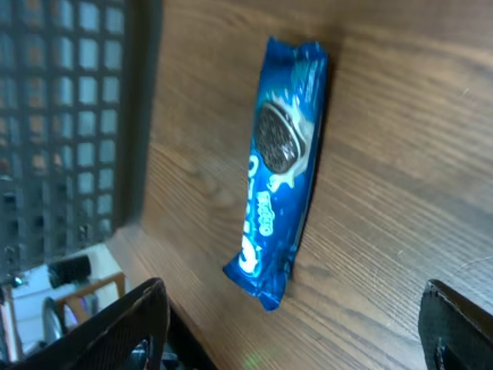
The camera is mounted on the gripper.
The lateral offset of the blue Oreo packet from the gripper fingertips is 0.4 in to the left.
In this image, the depth of the blue Oreo packet is roughly 9.7 in.
